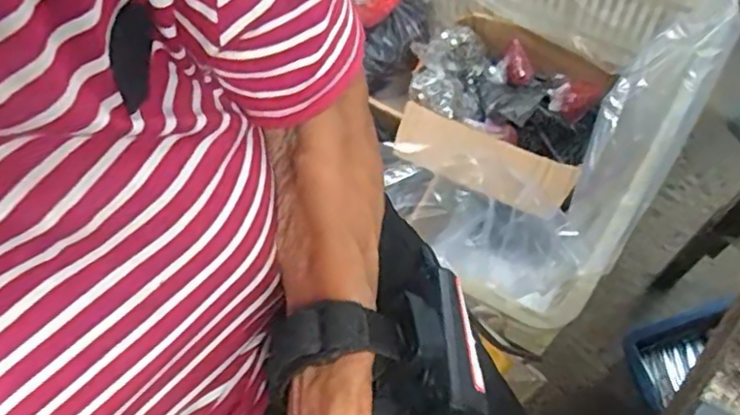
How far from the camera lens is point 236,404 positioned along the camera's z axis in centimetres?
32.5

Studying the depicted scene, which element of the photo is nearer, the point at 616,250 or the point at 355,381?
the point at 355,381

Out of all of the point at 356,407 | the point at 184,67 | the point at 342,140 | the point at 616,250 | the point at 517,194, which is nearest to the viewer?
the point at 356,407

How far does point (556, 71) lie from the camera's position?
2.819ft

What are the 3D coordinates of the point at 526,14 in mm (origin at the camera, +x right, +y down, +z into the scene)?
(207, -253, 853)

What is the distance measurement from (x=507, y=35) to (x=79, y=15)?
0.749m

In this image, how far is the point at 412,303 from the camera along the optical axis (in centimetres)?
27.9

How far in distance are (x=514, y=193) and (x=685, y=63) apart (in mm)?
230

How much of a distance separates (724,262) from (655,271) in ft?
0.302

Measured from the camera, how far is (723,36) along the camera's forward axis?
2.175ft

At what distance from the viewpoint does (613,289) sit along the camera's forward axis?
0.923 meters

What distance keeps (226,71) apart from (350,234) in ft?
0.282

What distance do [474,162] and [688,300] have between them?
352 millimetres

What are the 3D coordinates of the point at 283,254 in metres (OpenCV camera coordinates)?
(-0.040, 0.022, 0.309)

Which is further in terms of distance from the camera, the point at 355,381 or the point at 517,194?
the point at 517,194

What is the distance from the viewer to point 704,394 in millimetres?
265

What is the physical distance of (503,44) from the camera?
0.886 meters

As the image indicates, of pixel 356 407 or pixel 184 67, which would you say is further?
pixel 184 67

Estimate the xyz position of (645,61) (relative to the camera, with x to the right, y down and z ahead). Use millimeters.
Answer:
(290, -153, 672)

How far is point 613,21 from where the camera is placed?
776mm

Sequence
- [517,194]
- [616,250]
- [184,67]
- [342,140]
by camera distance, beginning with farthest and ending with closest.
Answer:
[517,194]
[616,250]
[342,140]
[184,67]

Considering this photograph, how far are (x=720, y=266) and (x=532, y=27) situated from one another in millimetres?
405

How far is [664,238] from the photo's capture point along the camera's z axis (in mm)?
924
